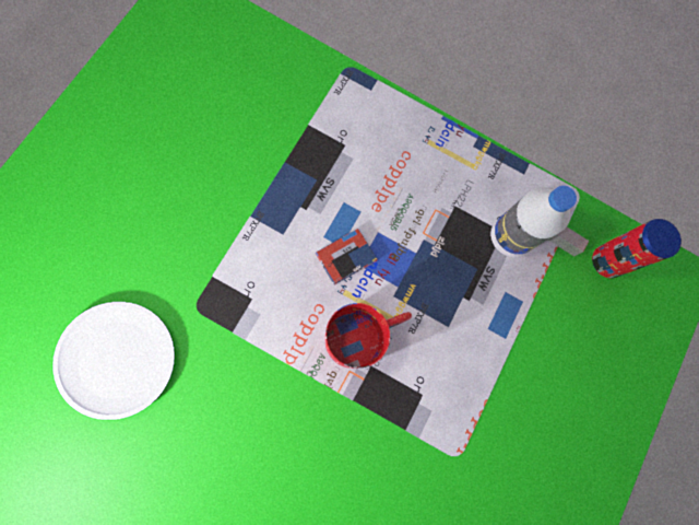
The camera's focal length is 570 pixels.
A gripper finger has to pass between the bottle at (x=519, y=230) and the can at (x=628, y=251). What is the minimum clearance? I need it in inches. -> Approximately 3.6 in.
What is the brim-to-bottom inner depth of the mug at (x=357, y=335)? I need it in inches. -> Approximately 2.6 in.
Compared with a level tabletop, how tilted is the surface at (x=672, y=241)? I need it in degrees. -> Approximately 0 deg.
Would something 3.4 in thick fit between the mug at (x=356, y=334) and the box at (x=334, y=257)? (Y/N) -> N.
